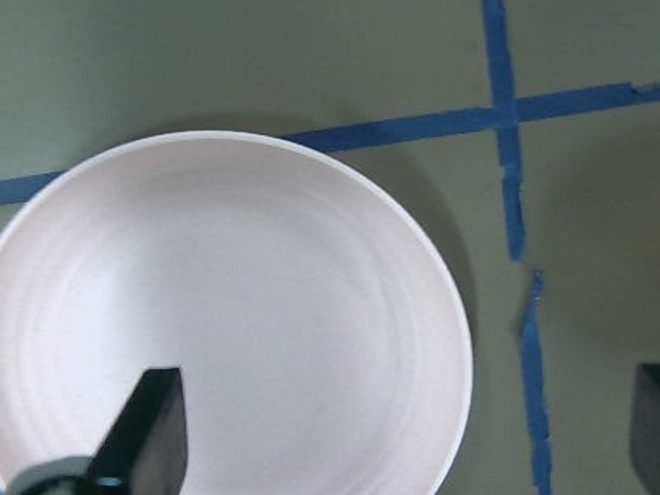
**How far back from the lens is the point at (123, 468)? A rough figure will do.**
11 cm

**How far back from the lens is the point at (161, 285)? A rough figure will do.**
31 cm

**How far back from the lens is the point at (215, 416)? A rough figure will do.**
33 cm

